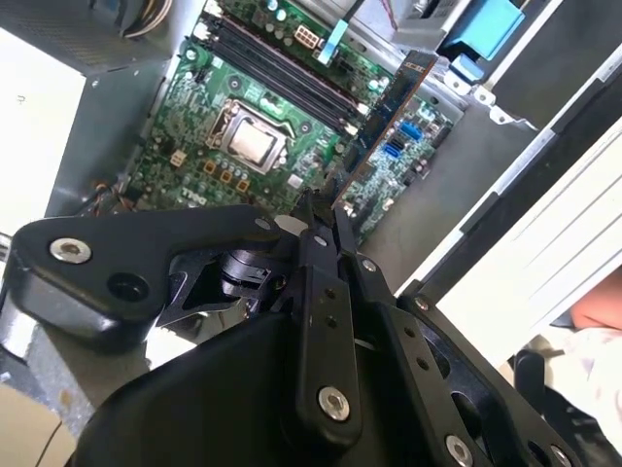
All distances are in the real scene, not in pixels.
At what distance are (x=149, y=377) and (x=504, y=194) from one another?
0.756ft

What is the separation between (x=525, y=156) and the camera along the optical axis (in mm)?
224

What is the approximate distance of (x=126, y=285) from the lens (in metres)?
0.070

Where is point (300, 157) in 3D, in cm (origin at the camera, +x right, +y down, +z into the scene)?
(-0.9, -7.5, 38.2)

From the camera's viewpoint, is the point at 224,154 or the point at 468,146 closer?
the point at 468,146

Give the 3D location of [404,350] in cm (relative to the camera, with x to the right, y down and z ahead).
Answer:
(2.0, 2.5, 8.3)

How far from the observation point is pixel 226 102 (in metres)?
0.353

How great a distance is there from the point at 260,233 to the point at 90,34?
26.2cm

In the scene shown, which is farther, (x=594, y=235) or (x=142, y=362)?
(x=594, y=235)

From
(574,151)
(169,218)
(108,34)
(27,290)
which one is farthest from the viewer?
(108,34)

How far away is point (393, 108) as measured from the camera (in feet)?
0.496

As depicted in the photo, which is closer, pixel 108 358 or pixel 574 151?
pixel 108 358

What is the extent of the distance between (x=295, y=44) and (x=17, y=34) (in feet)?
0.651

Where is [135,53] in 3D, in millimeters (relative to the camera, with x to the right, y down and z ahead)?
(-135, -139, 296)

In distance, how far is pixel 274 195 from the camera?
1.317 ft

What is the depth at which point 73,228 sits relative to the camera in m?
0.073

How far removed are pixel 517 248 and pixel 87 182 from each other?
0.452 m

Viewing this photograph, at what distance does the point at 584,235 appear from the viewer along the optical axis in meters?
0.451

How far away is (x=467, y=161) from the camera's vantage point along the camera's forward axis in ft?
1.049

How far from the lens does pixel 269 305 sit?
113 millimetres

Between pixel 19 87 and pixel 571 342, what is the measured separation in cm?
89.1

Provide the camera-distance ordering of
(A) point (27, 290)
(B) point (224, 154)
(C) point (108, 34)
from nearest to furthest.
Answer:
(A) point (27, 290) → (C) point (108, 34) → (B) point (224, 154)

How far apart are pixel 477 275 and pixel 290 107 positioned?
301 mm
